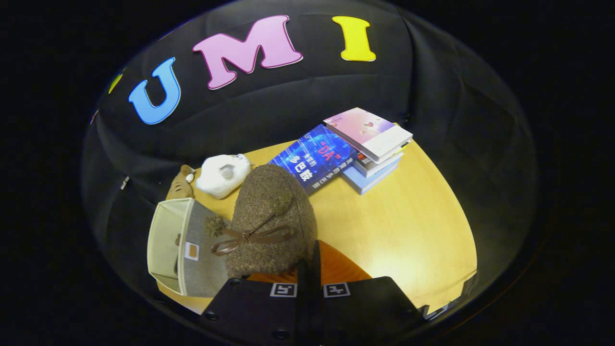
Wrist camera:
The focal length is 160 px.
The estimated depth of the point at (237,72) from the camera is three hundred ninety-two millimetres.
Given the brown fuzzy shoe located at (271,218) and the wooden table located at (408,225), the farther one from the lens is the wooden table.
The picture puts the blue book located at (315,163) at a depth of three hundred eighty-nine millimetres.
